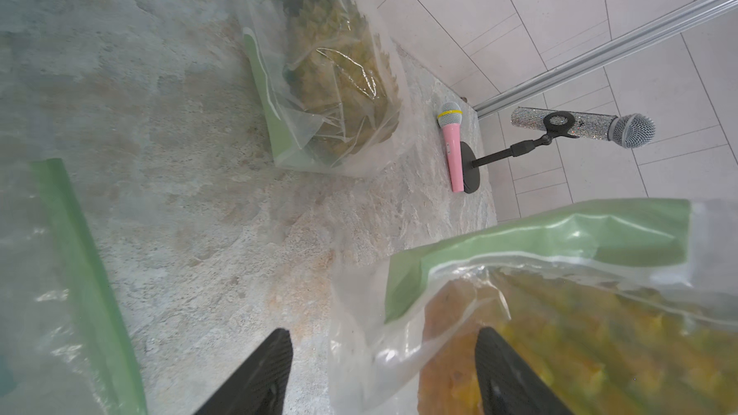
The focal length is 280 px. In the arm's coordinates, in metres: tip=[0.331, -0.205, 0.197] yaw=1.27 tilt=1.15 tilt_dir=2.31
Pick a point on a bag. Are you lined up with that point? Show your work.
Bag: at (329, 75)
Going straight down, the gripper lands at: (203, 327)
Offset right in the image ≈ 0.020 m
Offset up in the image ≈ 0.180 m
Image right, in the arm's axes = (cos(yaw), sin(yaw)) = (cos(1.27), sin(1.27)) = (0.296, 0.955)
Image up, in the arm's axes = (-sin(yaw), cos(yaw)) = (-0.955, 0.296)
Move = offset right * image right + offset up * image up = 0.020 * (0.296, 0.955) + 0.180 * (-0.955, 0.296) = (-0.166, 0.072) m
Goal = tip + move = (0.331, -0.205) + (-0.166, 0.072) = (0.165, -0.133) m
Distance to move = sqrt((-0.166)^2 + 0.072^2) = 0.181 m
Lined up (within 0.02 m)? 0.181 >= 0.02, so no
